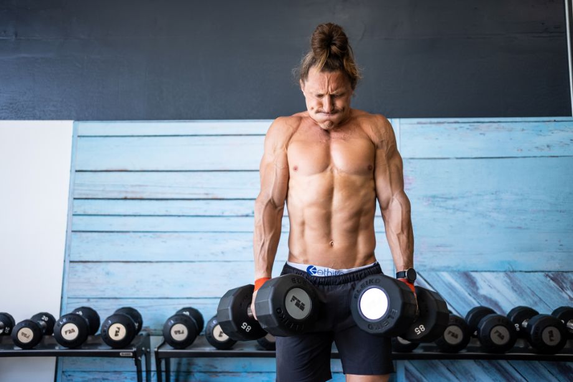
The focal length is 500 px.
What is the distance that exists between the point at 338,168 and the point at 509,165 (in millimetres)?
1628

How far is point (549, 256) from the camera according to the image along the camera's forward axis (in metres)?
2.96

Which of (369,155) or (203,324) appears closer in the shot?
(369,155)

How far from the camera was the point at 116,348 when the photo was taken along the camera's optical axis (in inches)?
102

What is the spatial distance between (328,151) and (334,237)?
0.33 m

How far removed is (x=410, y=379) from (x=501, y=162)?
139 cm

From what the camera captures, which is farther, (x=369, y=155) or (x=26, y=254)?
(x=26, y=254)

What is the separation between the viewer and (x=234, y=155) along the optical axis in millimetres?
3086

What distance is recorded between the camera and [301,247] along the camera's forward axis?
6.13 feet

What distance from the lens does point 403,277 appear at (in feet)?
5.96

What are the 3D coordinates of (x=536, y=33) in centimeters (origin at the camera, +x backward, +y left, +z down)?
(-316, -158, -99)

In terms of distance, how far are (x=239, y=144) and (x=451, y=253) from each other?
56.4 inches

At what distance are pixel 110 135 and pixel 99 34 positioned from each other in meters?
0.71

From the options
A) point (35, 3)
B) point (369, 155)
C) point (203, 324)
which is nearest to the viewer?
point (369, 155)

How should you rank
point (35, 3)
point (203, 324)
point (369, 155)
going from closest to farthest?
1. point (369, 155)
2. point (203, 324)
3. point (35, 3)

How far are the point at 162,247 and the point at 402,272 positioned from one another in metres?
1.69

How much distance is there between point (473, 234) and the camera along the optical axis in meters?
2.99

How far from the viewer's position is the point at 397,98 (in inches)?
124

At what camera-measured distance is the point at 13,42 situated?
3.30 meters

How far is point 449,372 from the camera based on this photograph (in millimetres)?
2891

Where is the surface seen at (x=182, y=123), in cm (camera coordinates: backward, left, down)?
(-311, 65, -42)

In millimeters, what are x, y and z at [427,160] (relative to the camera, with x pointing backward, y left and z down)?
(-3035, -853, -183)

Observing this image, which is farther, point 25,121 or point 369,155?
point 25,121
